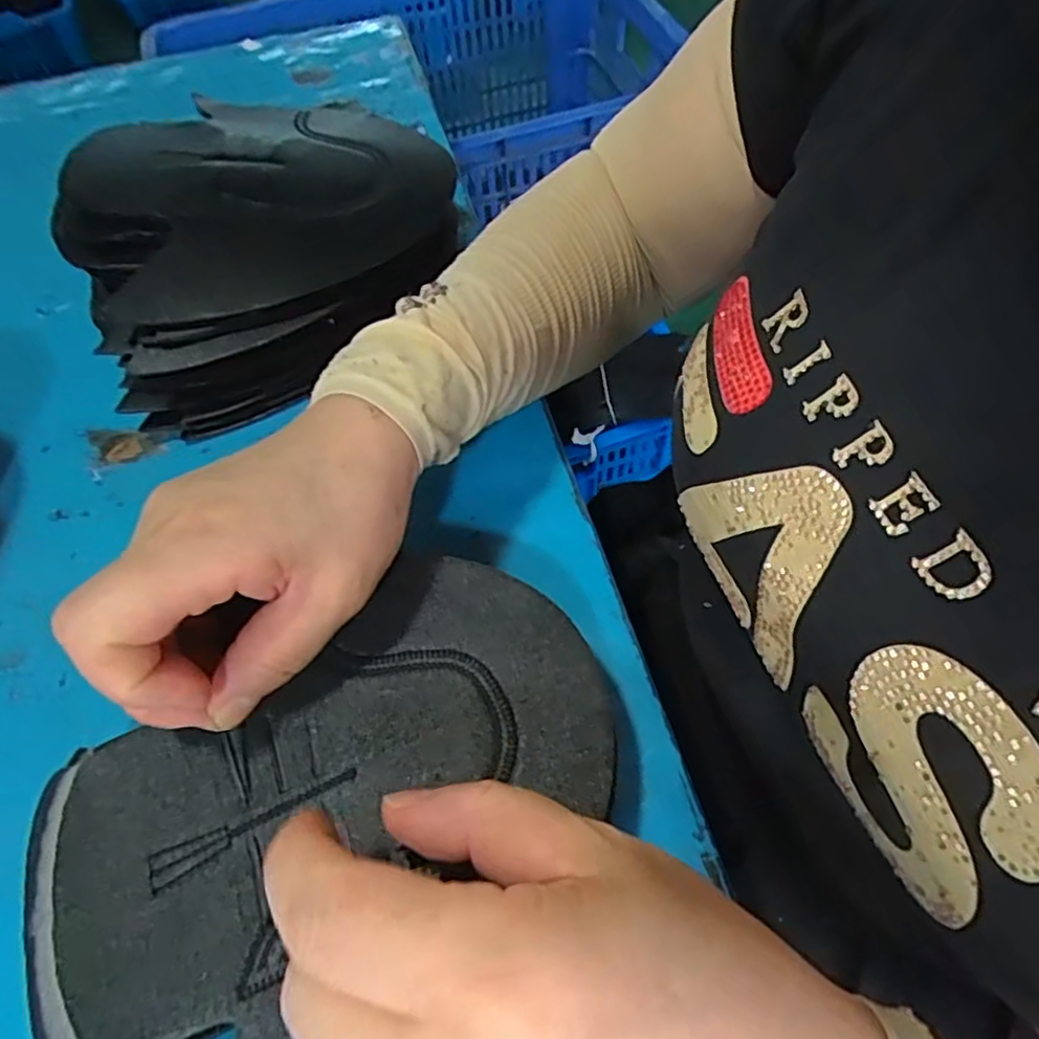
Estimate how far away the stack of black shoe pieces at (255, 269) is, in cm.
37.7
